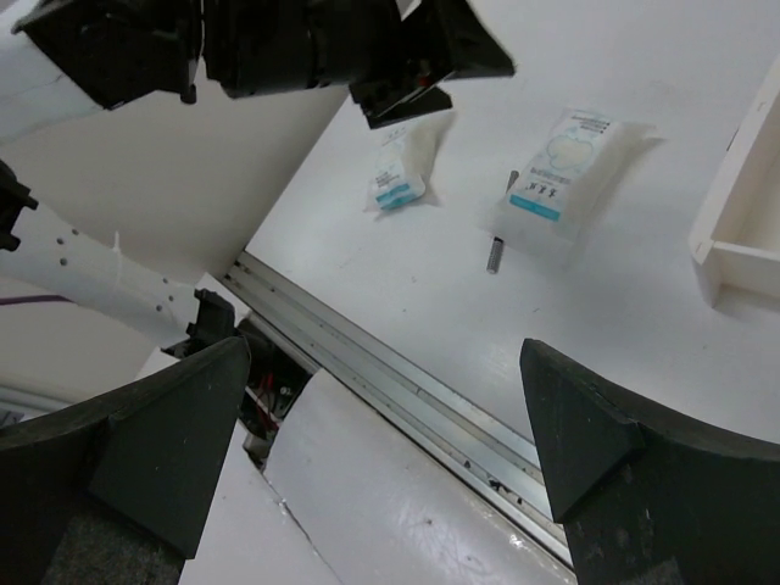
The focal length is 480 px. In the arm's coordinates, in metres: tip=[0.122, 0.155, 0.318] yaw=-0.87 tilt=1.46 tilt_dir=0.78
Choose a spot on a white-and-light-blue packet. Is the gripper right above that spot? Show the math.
White-and-light-blue packet: at (568, 179)
Going straight down, the gripper lands at: (625, 490)
Error right in the image ≈ 0.021 m, ignoring height (the point only appears left of the landing spot because of the viewpoint)
Error up in the image ≈ 0.277 m
Image right, in the arm's axes = (cos(yaw), sin(yaw)) = (cos(-0.87), sin(-0.87)) = (0.645, -0.764)
Image up, in the arm's axes = (-sin(yaw), cos(yaw)) = (0.764, 0.645)
Move = error right * image right + error up * image up = 0.021 * (0.645, -0.764) + 0.277 * (0.764, 0.645) = (0.225, 0.163) m
Goal = tip + move = (0.122, 0.155) + (0.225, 0.163) = (0.347, 0.318) m
Distance to move = sqrt(0.225^2 + 0.163^2) = 0.278 m
Lined up (within 0.02 m)? 0.278 >= 0.02, so no
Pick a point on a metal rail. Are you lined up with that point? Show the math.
Metal rail: at (402, 384)
Going straight down, the gripper lands at: (625, 490)
Error right in the image ≈ -0.205 m
Error up in the image ≈ 0.129 m
Image right, in the arm's axes = (cos(yaw), sin(yaw)) = (cos(-0.87), sin(-0.87)) = (0.645, -0.764)
Image up, in the arm's axes = (-sin(yaw), cos(yaw)) = (0.764, 0.645)
Move = error right * image right + error up * image up = -0.205 * (0.645, -0.764) + 0.129 * (0.764, 0.645) = (-0.034, 0.240) m
Goal = tip + move = (0.122, 0.155) + (-0.034, 0.240) = (0.088, 0.395) m
Distance to move = sqrt((-0.034)^2 + 0.240^2) = 0.242 m
Lined up (within 0.02 m)? 0.242 >= 0.02, so no
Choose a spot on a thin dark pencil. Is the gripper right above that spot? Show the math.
Thin dark pencil: at (496, 255)
Going straight down, the gripper lands at: (625, 490)
Error right in the image ≈ -0.076 m
Error up in the image ≈ 0.246 m
Image right, in the arm's axes = (cos(yaw), sin(yaw)) = (cos(-0.87), sin(-0.87)) = (0.645, -0.764)
Image up, in the arm's axes = (-sin(yaw), cos(yaw)) = (0.764, 0.645)
Move = error right * image right + error up * image up = -0.076 * (0.645, -0.764) + 0.246 * (0.764, 0.645) = (0.139, 0.217) m
Goal = tip + move = (0.122, 0.155) + (0.139, 0.217) = (0.261, 0.372) m
Distance to move = sqrt(0.139^2 + 0.217^2) = 0.258 m
Lined up (within 0.02 m)? 0.258 >= 0.02, so no
